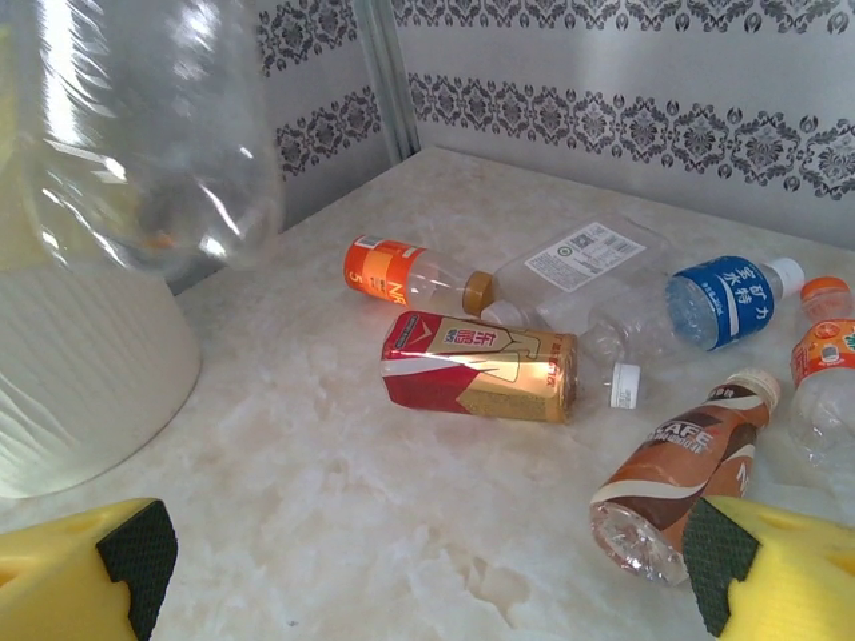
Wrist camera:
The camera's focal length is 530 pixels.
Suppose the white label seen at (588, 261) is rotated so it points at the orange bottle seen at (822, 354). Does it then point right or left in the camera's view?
Right
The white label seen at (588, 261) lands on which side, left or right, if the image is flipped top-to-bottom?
Right
